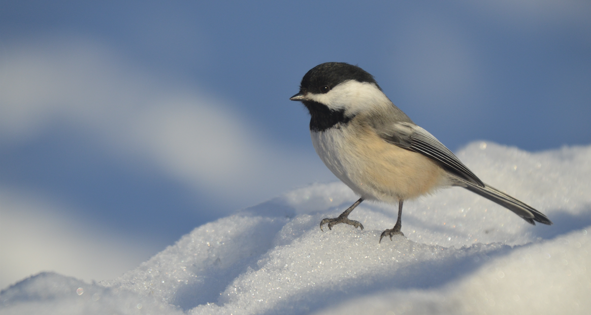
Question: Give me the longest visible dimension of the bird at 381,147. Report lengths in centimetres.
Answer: Best guess, 12.2 centimeters.

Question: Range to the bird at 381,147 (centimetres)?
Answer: The depth is 19.6 centimeters.

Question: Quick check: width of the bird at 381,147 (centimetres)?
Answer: Roughly 5.9 centimeters.

